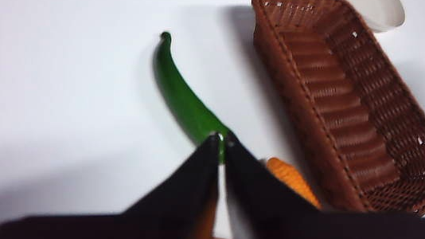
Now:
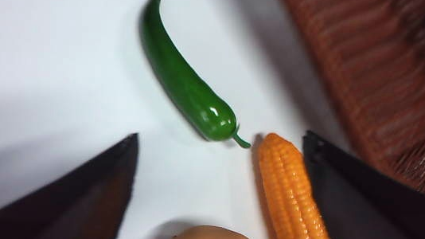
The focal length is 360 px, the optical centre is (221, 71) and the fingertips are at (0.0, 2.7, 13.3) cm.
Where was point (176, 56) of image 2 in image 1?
[186, 89]
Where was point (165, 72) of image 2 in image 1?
[176, 103]
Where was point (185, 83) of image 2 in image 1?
[195, 113]
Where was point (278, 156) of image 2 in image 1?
[280, 177]
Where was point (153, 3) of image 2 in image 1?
[164, 44]
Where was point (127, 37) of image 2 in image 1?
[142, 72]
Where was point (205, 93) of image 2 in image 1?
[212, 122]
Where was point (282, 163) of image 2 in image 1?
[284, 183]
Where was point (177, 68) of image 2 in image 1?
[187, 100]
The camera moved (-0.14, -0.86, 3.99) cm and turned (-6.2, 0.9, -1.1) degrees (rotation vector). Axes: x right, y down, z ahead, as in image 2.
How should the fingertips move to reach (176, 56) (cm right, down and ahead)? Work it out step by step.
In image 1: (186, 89)
Lens distortion: small
Corrected for the turn = (186, 89) rotated by (6.2, -0.9, 1.1) degrees = (180, 49)
Shift in y = 49 - 56 = -7 px, too small to triangulate
Depth ~ 31.6 cm
Right of the camera = (x - centre x) * depth / focal length = (176 - 221) * 31.6 / 360 = -4.0 cm
Down from the camera = (y - centre y) * depth / focal length = (56 - 71) * 31.6 / 360 = -1.3 cm
From the fingertips = (right, down, depth) - fingertips = (-4.0, -1.3, 31.6) - (0.0, 2.7, 13.3) = (-4.0, -4.0, 18.3) cm
Between the fingers? no
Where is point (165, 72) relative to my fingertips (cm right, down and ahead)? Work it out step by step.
In image 1: (176, 103)
Lens distortion: small
Corrected for the turn = (176, 103) rotated by (6.2, -0.9, 1.1) degrees = (170, 63)
Shift in y = 63 - 72 = -9 px, too small to triangulate
Depth ~ 31.2 cm
Right of the camera = (x - centre x) * depth / focal length = (165 - 221) * 31.2 / 360 = -4.9 cm
Down from the camera = (y - centre y) * depth / focal length = (72 - 71) * 31.2 / 360 = 0.1 cm
From the fingertips = (right, down, depth) - fingertips = (-4.9, 0.1, 31.2) - (0.0, 2.7, 13.3) = (-4.9, -2.6, 17.9) cm
Between the fingers? no
